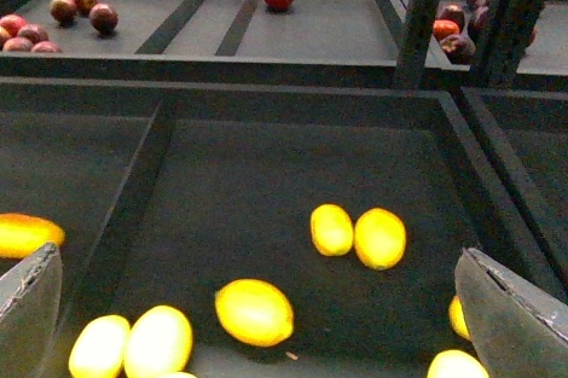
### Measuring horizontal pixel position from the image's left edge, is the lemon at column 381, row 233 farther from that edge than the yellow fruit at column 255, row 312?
Yes

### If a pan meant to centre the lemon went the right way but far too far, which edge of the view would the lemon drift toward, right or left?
Left

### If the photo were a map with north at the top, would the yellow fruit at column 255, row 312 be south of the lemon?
Yes

